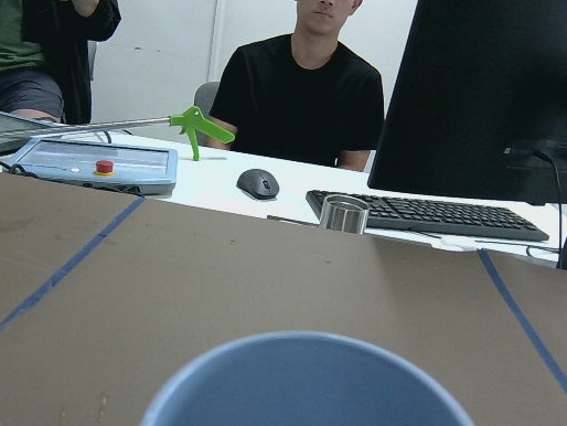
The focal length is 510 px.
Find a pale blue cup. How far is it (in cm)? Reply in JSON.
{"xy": [282, 404], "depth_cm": 16.6}
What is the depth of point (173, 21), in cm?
239.7
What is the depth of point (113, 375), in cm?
31.8
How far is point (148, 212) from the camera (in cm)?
57.2
